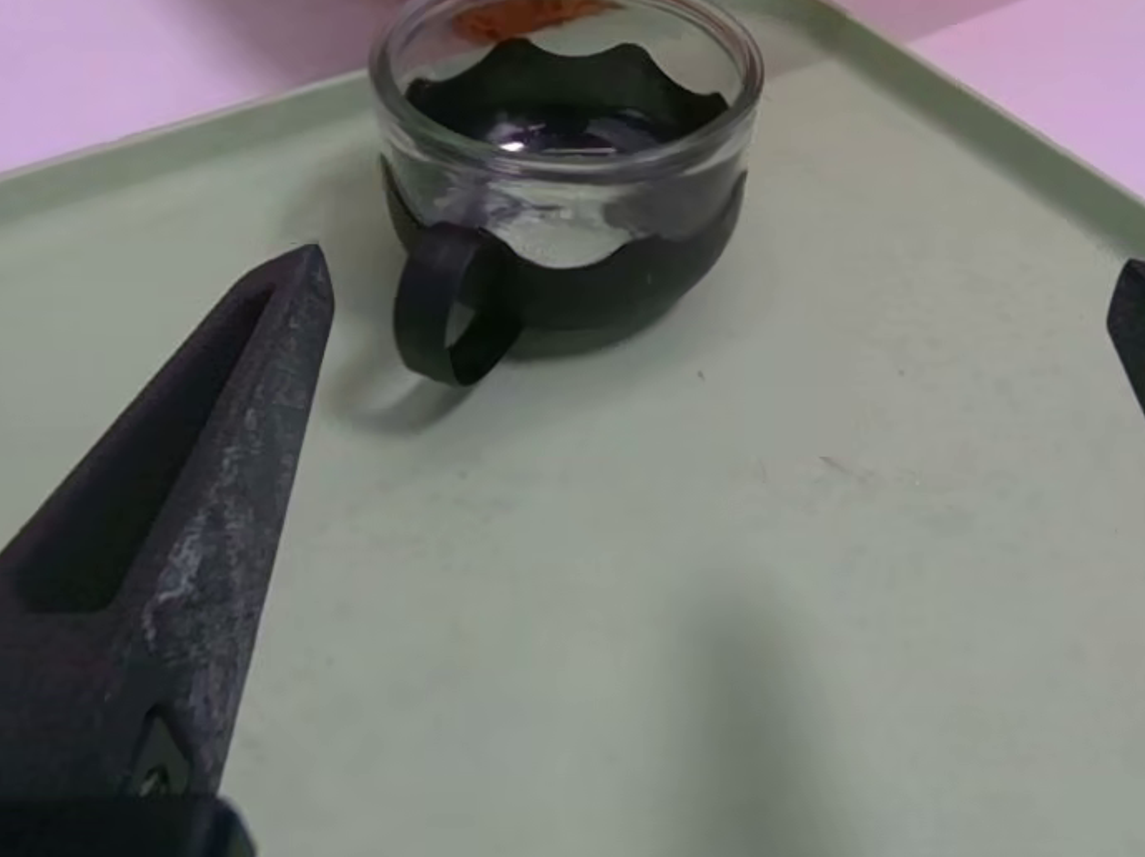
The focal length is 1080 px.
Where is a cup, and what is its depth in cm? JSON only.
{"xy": [569, 160], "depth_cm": 18.9}
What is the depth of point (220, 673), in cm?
8.4
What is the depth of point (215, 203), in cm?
25.1
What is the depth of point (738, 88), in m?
0.220
